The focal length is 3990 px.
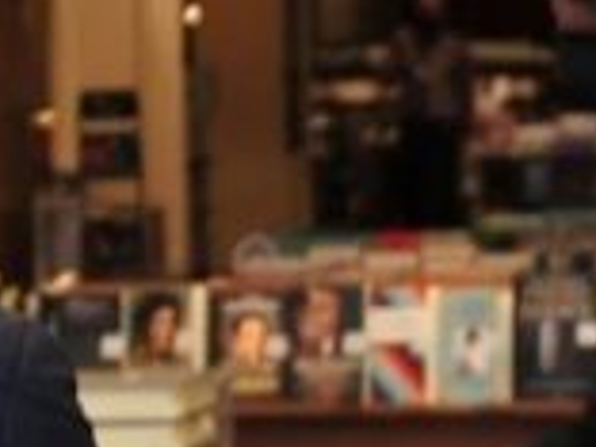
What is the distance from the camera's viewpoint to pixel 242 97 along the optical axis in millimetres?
18142

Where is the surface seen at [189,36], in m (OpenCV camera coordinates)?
(-0.46, -0.78, 16.67)

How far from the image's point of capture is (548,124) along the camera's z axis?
17440 mm

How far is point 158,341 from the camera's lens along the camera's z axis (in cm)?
663

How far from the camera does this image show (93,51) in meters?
15.5

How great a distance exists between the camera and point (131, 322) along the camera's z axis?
6636mm

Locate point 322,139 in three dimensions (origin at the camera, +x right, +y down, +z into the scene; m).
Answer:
(0.12, -0.40, 19.22)

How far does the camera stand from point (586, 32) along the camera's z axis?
2.95m

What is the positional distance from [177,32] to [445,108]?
3.54m

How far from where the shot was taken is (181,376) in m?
4.82

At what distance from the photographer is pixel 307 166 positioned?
1896 cm

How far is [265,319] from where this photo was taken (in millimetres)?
6683

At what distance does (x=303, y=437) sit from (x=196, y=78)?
10.2 meters

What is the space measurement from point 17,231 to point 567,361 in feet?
22.8

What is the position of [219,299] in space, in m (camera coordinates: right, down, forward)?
(-0.13, 0.13, 6.72)
